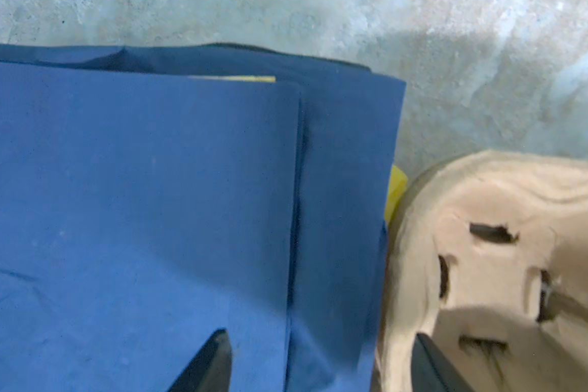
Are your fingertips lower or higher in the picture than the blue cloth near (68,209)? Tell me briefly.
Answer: In the picture, the fingertips appear lower than the blue cloth near (68,209).
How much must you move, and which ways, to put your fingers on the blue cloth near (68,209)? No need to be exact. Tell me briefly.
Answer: About 100 mm left, 7 mm up and 53 mm forward.
